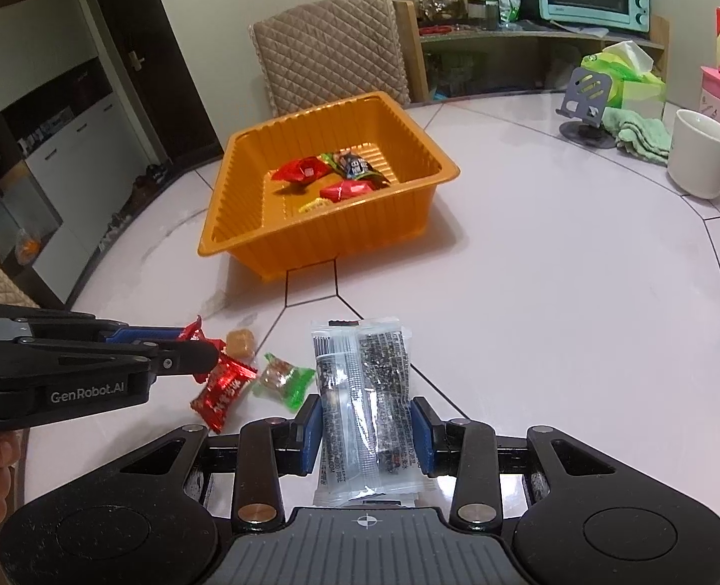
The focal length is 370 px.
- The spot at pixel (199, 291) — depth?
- 35.7 cm or so.
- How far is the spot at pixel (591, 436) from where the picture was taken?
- Approximately 18.3 cm.
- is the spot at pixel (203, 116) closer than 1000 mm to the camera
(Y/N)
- N
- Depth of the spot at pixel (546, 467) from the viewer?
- Around 6.6 cm.
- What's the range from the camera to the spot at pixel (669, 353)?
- About 19.9 cm from the camera.
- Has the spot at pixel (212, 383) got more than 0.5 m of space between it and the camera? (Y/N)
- N
